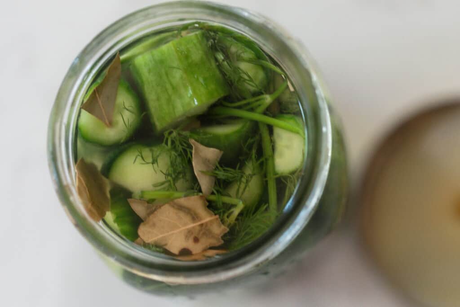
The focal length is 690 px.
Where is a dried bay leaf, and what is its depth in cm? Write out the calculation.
Position in the image: (183, 226)
Endpoints: (139, 227), (225, 226)
Apparent span = √((225 − 139)² + (227 − 226)²) = 86 px
Real span ≈ 2.7 cm
Distance = focal length × real span ÷ apparent span = 690 × 2.7 ÷ 86 = 21.7 cm
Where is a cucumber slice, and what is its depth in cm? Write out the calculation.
Position in the image: (178, 80)
Endpoints: (147, 111), (210, 50)
Apparent span = √((210 − 147)² + (111 − 50)²) = 88 px
Real span ≈ 2.8 cm
Distance = focal length × real span ÷ apparent span = 690 × 2.8 ÷ 88 = 22.0 cm
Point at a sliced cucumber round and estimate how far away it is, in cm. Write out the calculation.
Position in the image: (148, 169)
Endpoints: (106, 166), (191, 174)
Apparent span = √((191 − 106)² + (174 − 166)²) = 85 px
Real span ≈ 2.7 cm
Distance = focal length × real span ÷ apparent span = 690 × 2.7 ÷ 85 = 21.9 cm
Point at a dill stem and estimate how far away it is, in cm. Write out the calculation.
Position in the image: (254, 118)
Endpoints: (210, 109), (302, 131)
Apparent span = √((302 − 210)² + (131 − 109)²) = 95 px
Real span ≈ 3.0 cm
Distance = focal length × real span ÷ apparent span = 690 × 3.0 ÷ 95 = 21.8 cm
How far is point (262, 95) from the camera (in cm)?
22.0
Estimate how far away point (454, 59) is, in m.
0.279
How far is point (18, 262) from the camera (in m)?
0.287
